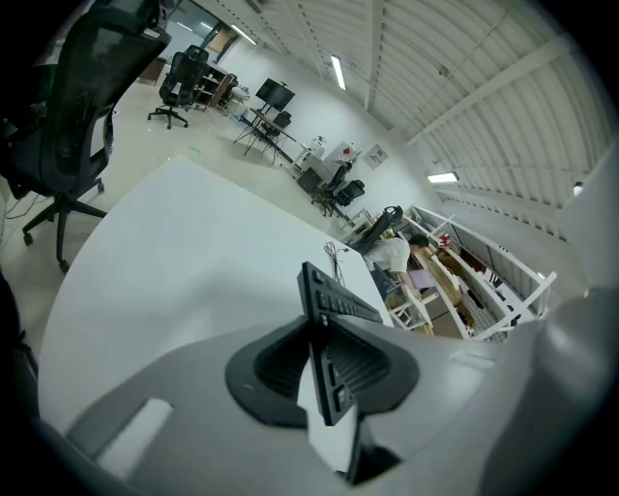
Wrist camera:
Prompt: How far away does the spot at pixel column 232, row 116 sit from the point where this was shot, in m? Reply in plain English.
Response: The estimated depth of the spot at pixel column 232, row 116 from the camera is 3.13 m.

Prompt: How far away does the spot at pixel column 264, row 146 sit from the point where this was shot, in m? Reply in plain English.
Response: The estimated depth of the spot at pixel column 264, row 146 from the camera is 3.21 m.

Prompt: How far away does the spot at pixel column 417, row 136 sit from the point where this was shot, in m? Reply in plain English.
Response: The estimated depth of the spot at pixel column 417, row 136 from the camera is 2.18 m.

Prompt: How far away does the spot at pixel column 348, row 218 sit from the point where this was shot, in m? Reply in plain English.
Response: The estimated depth of the spot at pixel column 348, row 218 from the camera is 3.95 m.

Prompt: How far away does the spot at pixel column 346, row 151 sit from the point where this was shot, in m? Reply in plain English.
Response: The estimated depth of the spot at pixel column 346, row 151 from the camera is 3.07 m.

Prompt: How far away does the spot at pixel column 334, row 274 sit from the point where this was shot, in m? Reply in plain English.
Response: The estimated depth of the spot at pixel column 334, row 274 from the camera is 0.41 m.

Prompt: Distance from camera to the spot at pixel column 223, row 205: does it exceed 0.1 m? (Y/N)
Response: Y

